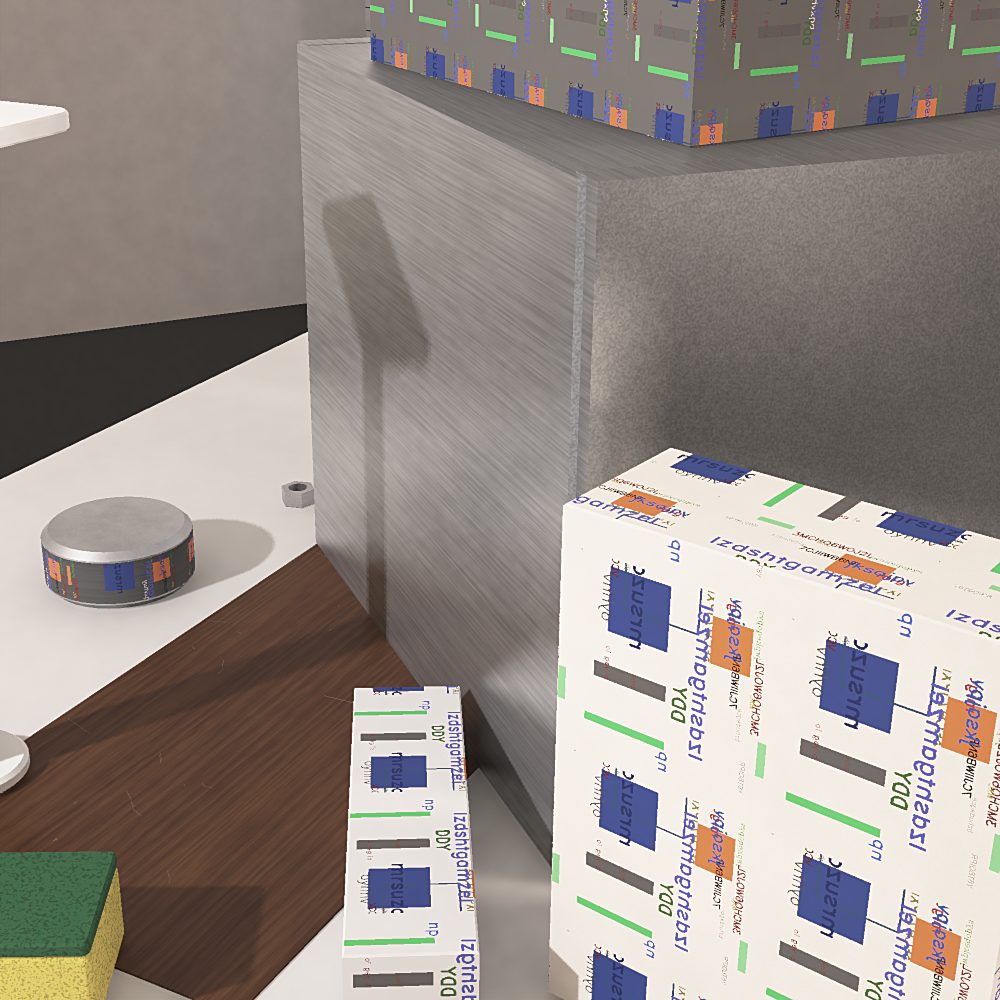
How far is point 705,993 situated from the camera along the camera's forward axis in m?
0.555

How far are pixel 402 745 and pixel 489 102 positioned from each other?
28.3 centimetres

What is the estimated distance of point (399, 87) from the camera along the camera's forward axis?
2.388 ft

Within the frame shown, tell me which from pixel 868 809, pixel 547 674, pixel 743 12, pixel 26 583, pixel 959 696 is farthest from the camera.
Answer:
pixel 26 583

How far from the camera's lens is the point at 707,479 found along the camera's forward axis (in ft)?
1.791

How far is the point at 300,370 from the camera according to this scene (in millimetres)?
1268

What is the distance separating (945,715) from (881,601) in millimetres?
37

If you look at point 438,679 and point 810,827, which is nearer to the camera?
point 810,827

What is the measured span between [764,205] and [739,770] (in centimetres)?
20.6

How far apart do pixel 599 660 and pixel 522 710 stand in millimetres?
151

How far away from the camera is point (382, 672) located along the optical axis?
82.8 centimetres

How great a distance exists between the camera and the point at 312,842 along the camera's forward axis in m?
0.692

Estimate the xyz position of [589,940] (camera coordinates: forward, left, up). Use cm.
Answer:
(58.4, -3.3, -16.2)

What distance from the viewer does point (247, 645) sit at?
852 mm

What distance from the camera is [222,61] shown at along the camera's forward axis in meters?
3.794

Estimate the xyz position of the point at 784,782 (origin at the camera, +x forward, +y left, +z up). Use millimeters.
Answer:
(504, -90, -90)

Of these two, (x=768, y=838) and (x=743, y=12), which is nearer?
(x=768, y=838)
